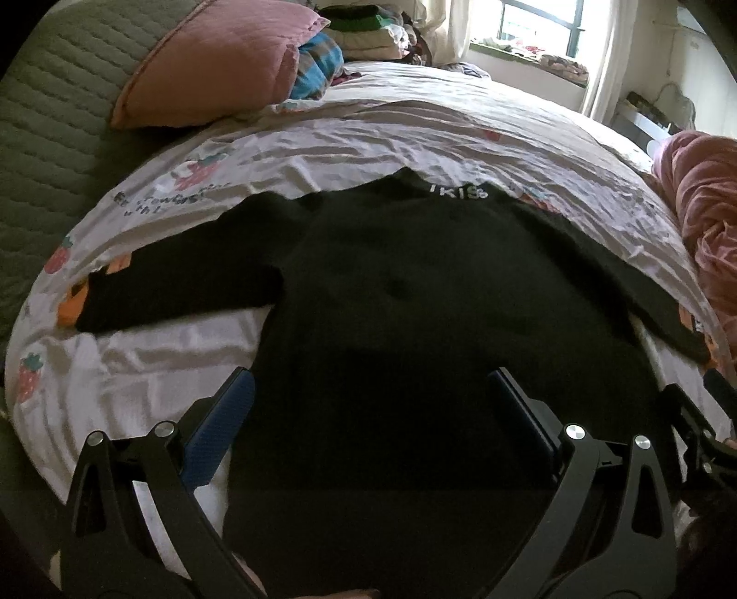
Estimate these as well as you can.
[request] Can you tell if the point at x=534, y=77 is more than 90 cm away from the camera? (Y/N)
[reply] Y
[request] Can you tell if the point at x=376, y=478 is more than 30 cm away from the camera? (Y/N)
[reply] N
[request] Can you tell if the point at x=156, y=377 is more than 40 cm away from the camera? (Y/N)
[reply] N
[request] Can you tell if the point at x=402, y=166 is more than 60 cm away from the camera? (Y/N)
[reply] N
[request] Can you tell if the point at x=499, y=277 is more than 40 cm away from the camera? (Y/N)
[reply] N
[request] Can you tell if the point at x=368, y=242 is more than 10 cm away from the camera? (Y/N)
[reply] Y
